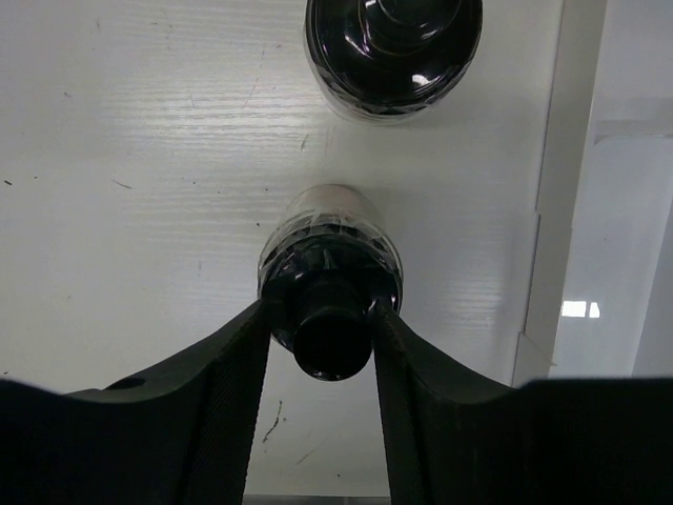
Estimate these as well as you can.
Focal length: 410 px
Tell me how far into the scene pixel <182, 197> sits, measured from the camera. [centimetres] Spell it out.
Twenty-six centimetres
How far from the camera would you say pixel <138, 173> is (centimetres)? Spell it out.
Twenty-five centimetres
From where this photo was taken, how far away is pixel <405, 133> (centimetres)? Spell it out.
Twenty-four centimetres
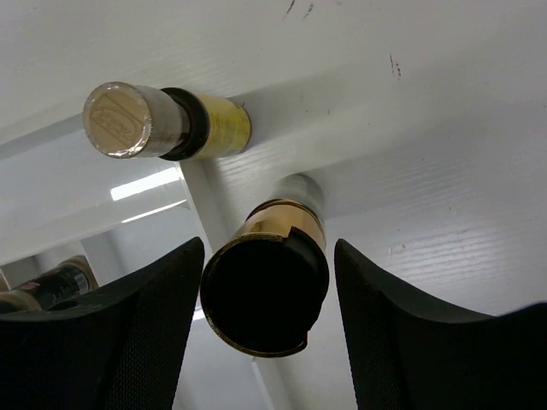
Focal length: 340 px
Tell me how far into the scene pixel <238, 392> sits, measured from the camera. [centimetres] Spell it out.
Thirty-one centimetres
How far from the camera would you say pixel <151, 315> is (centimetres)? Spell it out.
Nine centimetres
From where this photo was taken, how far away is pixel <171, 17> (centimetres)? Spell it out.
Twenty-five centimetres
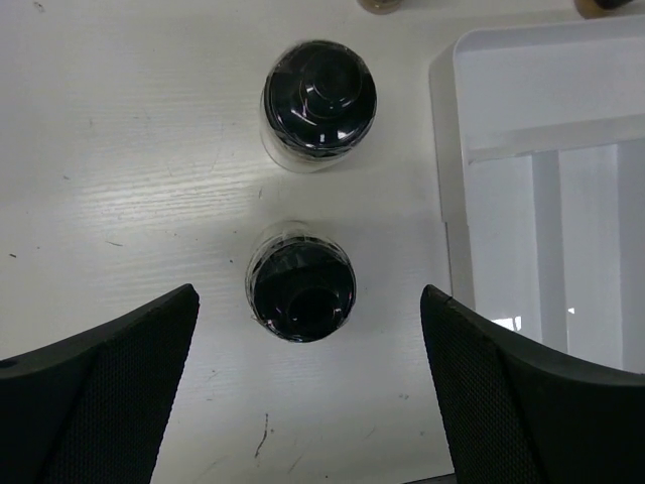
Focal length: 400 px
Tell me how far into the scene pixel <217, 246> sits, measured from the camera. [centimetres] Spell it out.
Thirty centimetres
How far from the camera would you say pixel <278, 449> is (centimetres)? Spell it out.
Thirty-three centimetres
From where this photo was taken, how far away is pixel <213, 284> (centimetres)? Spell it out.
Thirty-one centimetres
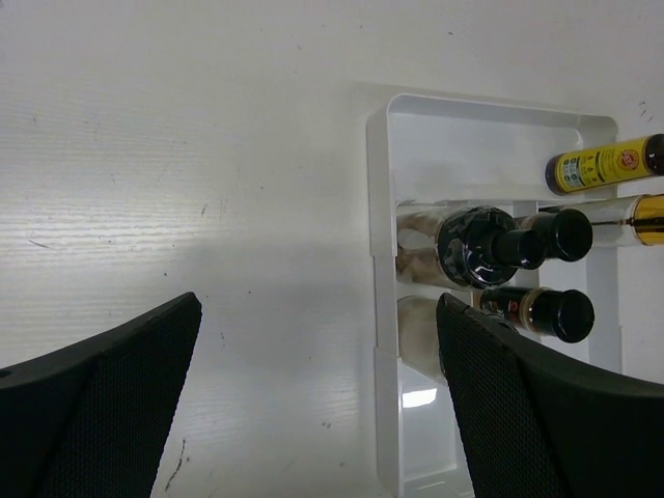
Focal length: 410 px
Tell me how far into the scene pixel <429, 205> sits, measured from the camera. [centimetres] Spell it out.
Thirty-eight centimetres
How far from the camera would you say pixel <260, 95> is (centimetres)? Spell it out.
Thirty-four centimetres
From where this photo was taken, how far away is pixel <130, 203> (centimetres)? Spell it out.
Thirty centimetres
